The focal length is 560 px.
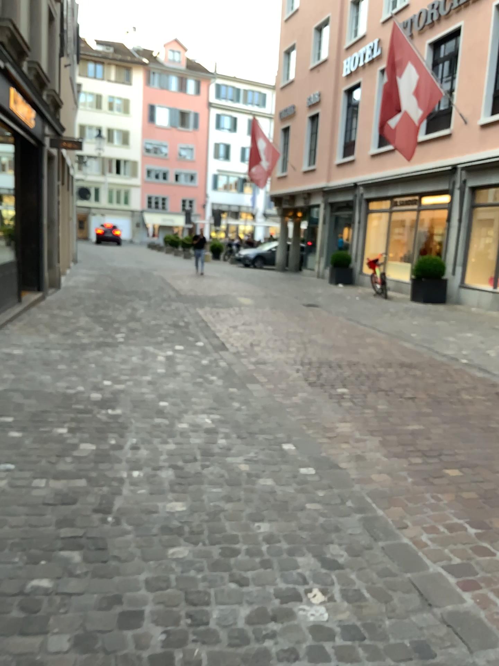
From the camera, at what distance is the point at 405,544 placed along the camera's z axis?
2562mm

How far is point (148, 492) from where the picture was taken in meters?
2.92

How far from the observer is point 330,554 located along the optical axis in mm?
2441

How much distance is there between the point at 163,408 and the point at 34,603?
93.8 inches

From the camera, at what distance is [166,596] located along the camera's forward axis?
207cm

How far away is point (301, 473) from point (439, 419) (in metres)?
1.62

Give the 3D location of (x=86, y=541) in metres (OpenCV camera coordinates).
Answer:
(-0.70, 0.92, 2.40)

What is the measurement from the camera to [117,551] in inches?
92.3

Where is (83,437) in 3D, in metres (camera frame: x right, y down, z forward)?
(-1.07, 0.72, 3.62)

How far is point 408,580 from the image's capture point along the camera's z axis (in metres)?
2.30

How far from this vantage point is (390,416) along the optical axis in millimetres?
4457

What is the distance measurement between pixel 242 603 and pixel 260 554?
1.14 ft

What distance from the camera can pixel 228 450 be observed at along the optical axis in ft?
11.8

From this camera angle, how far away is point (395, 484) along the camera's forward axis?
3.20 metres

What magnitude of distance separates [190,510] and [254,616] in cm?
83

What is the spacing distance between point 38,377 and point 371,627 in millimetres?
3720

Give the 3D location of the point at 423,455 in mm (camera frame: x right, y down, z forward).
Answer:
(1141, 843, 3643)
